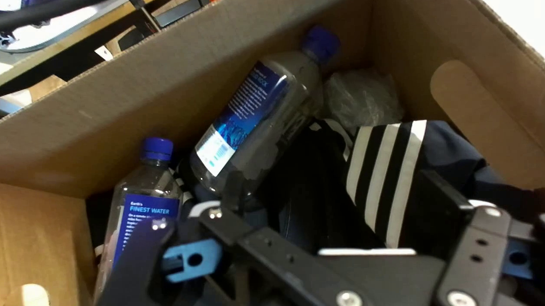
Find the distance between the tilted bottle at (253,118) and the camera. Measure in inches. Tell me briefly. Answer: Depth: 10.7 in.
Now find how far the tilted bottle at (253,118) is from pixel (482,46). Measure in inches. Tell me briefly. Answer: That's roughly 6.7 in.
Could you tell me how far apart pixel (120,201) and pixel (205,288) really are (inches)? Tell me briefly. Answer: It's about 4.8 in.
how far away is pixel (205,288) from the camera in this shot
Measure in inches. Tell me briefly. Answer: Looks like 12.8 in.
